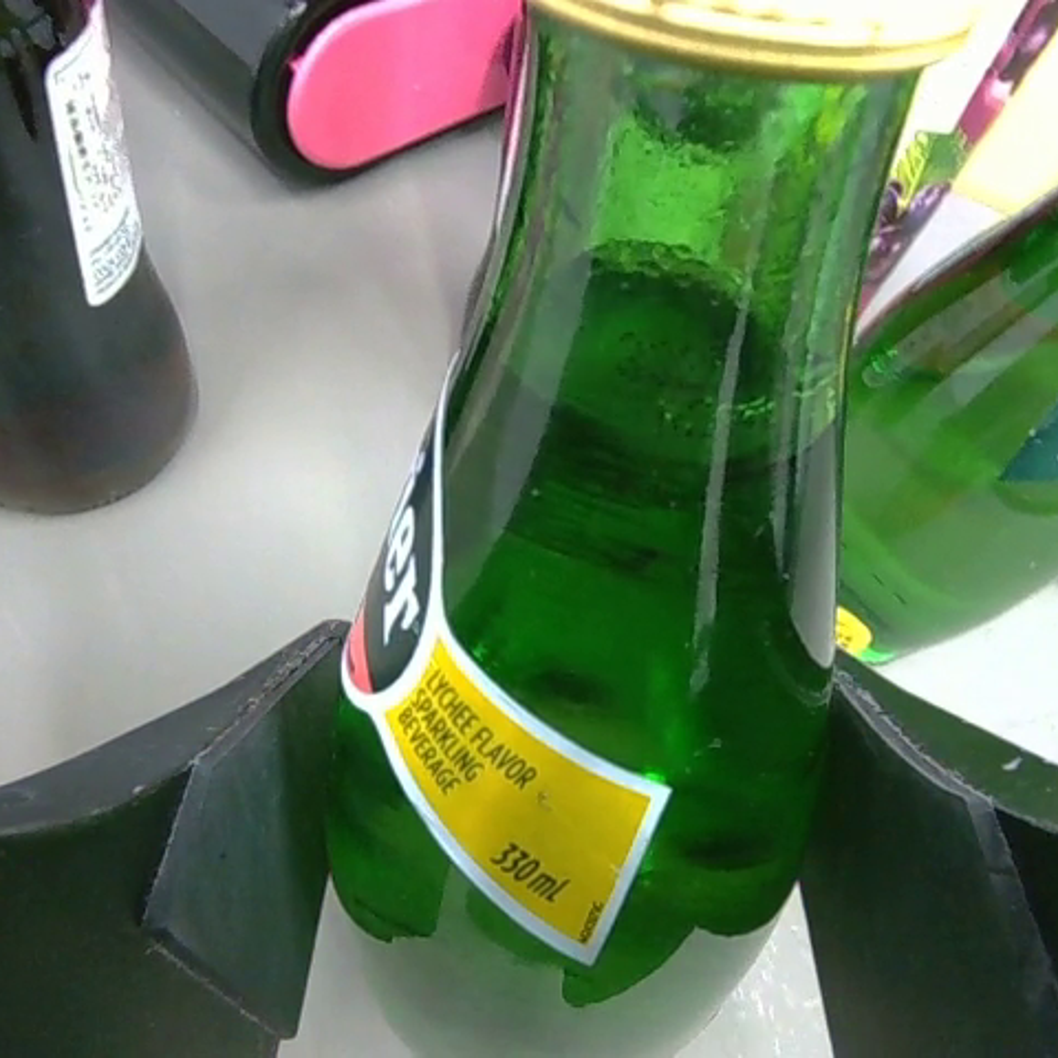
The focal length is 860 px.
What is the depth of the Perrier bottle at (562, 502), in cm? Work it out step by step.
Real size ~ 4.5 cm
Edge pixels: (413, 473), (834, 557)
Size in pixels = sqrt((834 - 413)**2 + (557 - 473)**2) = 429 px
Depth = focal length * real size / size in pixels = 860 * 4.5 / 429 = 9.0 cm
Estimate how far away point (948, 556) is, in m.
0.174
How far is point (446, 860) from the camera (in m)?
0.097
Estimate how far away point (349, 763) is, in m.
0.110
